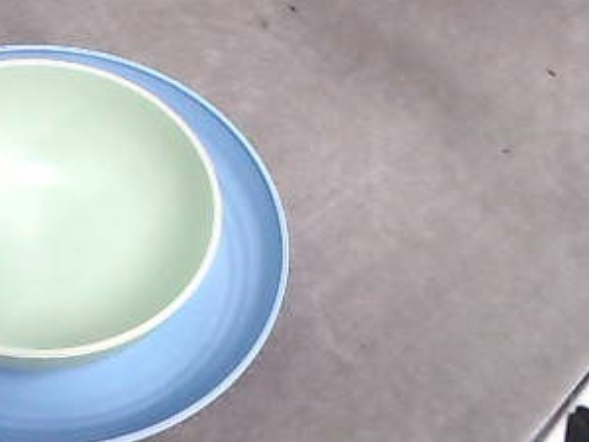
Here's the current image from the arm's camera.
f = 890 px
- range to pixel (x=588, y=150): 524 mm
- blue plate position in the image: (x=246, y=266)
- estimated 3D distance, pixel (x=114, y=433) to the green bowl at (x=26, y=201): 116 mm
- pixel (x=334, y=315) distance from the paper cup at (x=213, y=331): not in this picture
